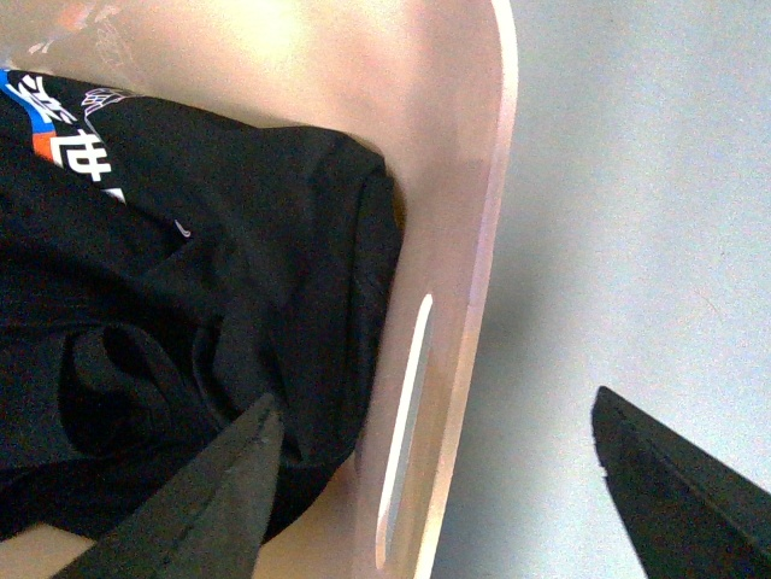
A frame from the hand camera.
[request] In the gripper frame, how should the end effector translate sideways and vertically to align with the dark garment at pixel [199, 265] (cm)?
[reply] left by 10.6 cm; down by 4.2 cm
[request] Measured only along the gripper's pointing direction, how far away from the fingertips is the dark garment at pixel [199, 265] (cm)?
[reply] 14.8 cm
